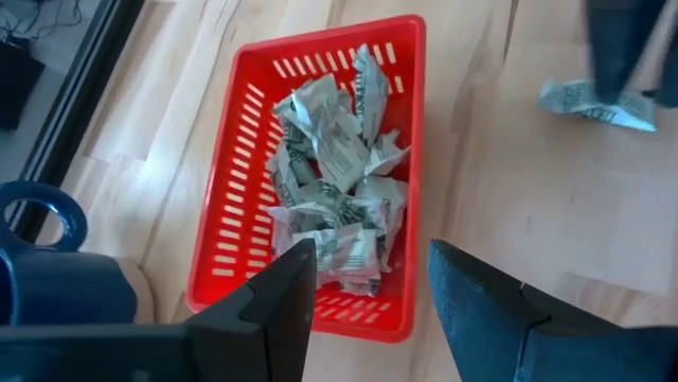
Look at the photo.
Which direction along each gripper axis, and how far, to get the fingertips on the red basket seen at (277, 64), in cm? 5.0 left, 5.9 up, 12.7 forward
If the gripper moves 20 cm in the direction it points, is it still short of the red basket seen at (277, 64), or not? no
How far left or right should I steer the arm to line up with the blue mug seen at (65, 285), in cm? 16.8 left
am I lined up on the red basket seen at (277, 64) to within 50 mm no
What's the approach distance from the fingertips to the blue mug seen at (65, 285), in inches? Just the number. 2.6
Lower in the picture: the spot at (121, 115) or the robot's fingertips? the robot's fingertips
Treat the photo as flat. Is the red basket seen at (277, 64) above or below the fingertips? above
